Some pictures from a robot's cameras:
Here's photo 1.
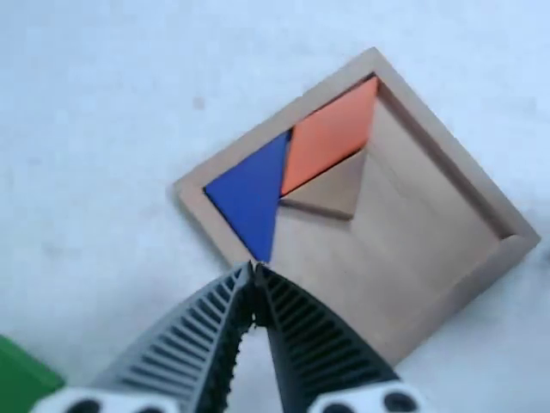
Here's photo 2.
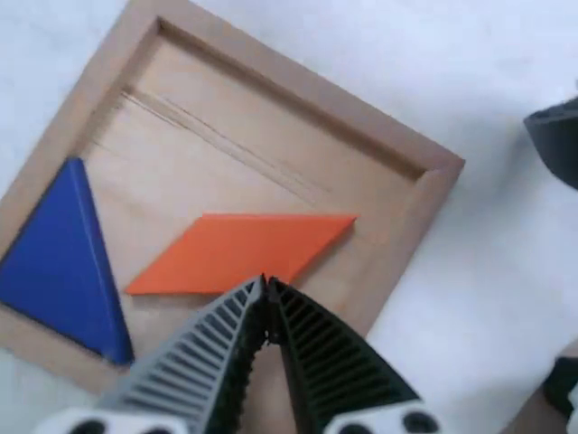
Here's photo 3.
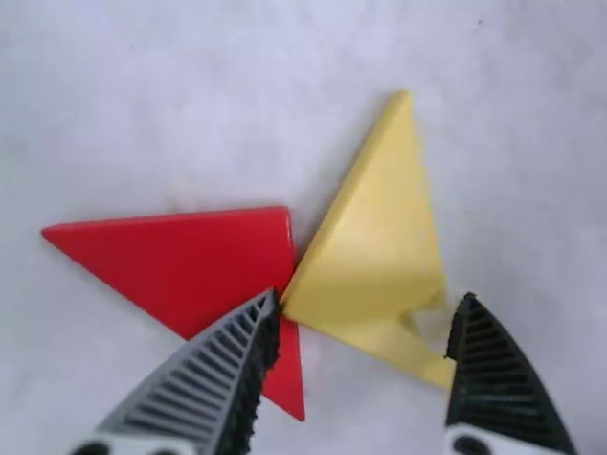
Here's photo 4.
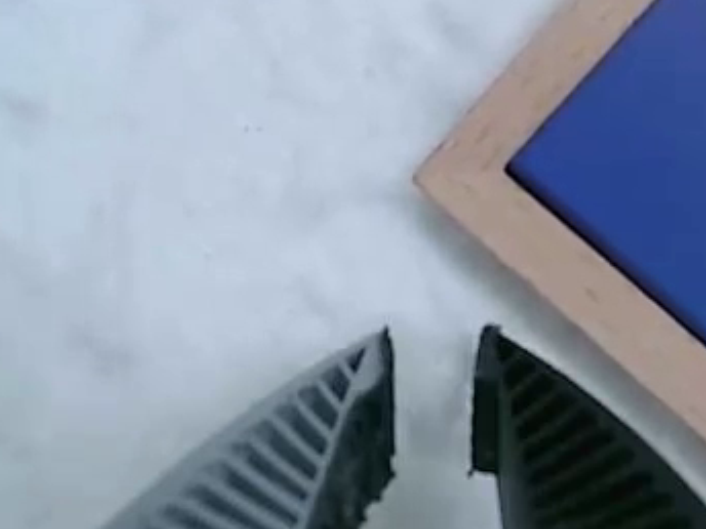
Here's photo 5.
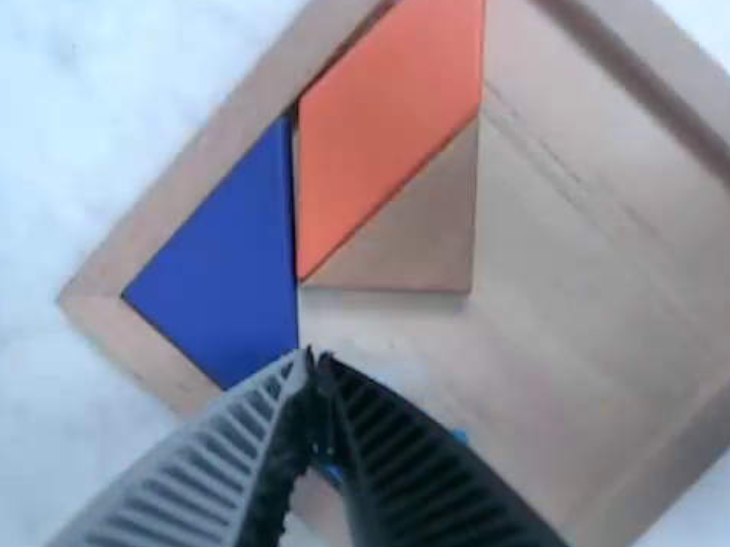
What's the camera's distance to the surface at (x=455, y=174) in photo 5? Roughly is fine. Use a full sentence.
The range from the camera to the surface at (x=455, y=174) in photo 5 is 14 centimeters.
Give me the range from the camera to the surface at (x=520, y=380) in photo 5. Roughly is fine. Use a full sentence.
The surface at (x=520, y=380) in photo 5 lies at roughly 15 centimeters from the camera.
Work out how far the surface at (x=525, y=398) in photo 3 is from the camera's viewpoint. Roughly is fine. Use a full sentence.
The camera's distance to the surface at (x=525, y=398) in photo 3 comes out to 8 centimeters.
